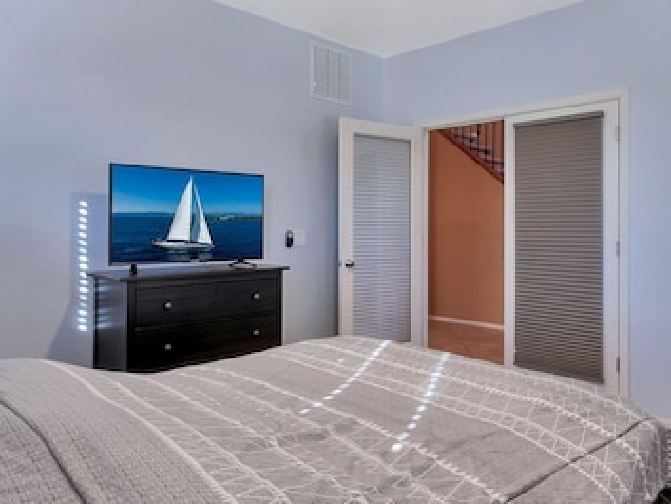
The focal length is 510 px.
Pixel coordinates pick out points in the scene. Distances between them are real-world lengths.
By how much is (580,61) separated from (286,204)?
2349 millimetres

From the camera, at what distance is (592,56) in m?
3.27

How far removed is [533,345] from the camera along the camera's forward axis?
3695mm

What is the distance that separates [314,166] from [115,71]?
5.18 feet

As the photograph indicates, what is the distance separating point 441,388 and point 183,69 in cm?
281

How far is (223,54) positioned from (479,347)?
3498 mm

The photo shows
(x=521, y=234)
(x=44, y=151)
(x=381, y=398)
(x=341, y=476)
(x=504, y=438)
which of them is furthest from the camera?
(x=521, y=234)

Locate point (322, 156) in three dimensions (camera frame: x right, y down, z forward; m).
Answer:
(-0.09, -0.79, 4.17)

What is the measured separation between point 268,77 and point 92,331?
2113 millimetres

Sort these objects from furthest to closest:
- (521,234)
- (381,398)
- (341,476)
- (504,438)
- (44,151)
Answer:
(521,234) → (44,151) → (381,398) → (504,438) → (341,476)

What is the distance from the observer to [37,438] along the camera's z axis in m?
1.03

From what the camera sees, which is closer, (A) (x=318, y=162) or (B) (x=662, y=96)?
(B) (x=662, y=96)

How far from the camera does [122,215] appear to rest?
2960mm

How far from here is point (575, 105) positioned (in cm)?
338

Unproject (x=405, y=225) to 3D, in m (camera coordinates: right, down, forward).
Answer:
(0.63, -0.24, 4.40)

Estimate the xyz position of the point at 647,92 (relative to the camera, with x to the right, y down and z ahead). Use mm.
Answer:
(1979, -1013, 3041)

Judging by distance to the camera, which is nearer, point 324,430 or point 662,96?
point 324,430

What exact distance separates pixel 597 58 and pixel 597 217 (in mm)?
1075

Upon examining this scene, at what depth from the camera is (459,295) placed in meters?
6.14

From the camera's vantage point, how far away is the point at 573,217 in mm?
3437

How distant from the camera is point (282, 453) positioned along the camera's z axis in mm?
1082

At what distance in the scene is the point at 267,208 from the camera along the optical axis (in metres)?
3.84

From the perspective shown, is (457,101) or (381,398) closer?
(381,398)
